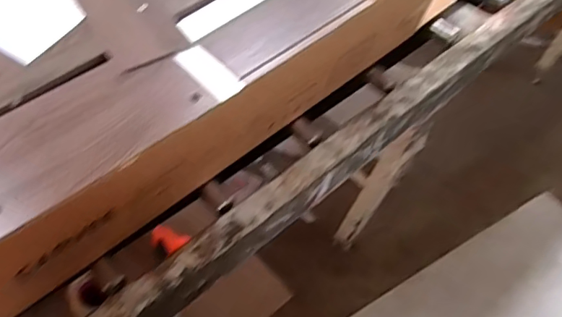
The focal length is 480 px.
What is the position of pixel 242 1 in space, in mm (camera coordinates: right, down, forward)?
(-65, -258, 781)

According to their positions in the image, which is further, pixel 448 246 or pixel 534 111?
pixel 534 111

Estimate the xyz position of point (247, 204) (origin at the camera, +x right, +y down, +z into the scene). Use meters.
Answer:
(-0.055, 0.067, 0.734)

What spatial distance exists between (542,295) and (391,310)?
0.408 meters

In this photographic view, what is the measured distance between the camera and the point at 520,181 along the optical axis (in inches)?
73.25

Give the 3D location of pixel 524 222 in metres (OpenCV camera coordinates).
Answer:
(0.708, 0.182, 1.710)

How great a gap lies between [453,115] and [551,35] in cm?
50.5

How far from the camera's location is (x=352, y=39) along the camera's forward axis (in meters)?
0.744

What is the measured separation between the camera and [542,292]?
1584 millimetres

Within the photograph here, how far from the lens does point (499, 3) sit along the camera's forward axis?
3.641 ft

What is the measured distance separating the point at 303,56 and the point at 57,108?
1.120 ft

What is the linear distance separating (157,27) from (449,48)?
59.0cm

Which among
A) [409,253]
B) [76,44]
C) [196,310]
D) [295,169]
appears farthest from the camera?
[409,253]

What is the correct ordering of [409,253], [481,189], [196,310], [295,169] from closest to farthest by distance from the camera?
[295,169] < [196,310] < [409,253] < [481,189]

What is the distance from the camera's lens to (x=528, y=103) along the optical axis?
204.5 cm

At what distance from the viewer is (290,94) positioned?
72.0 cm

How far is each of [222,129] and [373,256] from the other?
100.5cm

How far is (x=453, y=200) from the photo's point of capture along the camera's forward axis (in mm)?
1796

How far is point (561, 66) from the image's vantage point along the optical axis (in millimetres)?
2148

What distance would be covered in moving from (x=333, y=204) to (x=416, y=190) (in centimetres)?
34.0

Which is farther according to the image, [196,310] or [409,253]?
[409,253]

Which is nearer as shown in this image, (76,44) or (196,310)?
(76,44)

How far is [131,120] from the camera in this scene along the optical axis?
0.614 m
